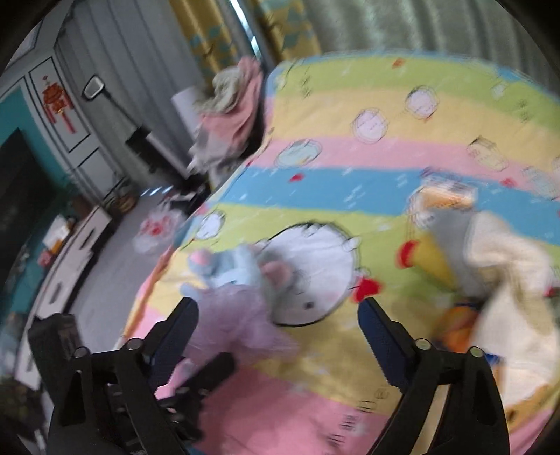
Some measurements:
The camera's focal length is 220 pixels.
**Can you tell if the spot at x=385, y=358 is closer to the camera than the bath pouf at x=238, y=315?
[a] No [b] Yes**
[b] Yes

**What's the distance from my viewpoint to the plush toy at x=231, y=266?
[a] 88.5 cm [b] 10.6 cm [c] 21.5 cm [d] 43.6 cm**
[c] 21.5 cm

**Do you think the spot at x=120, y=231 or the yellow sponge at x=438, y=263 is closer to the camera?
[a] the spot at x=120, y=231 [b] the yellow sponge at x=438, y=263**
[b] the yellow sponge at x=438, y=263

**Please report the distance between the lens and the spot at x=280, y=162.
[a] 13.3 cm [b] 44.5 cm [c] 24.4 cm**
[b] 44.5 cm

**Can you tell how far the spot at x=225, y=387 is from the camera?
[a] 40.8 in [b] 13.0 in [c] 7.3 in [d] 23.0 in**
[c] 7.3 in

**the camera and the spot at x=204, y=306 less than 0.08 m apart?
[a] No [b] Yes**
[a] No

